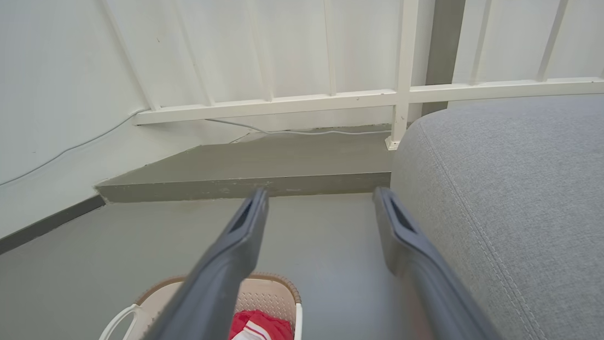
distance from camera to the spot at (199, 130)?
That's 41.9 inches.
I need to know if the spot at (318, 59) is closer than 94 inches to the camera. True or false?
True
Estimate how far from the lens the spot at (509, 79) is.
31.1 inches or so.
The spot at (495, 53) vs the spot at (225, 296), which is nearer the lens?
Closer: the spot at (225, 296)
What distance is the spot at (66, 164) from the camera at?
Roughly 32.9 inches.
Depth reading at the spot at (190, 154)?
40.4 inches or so.
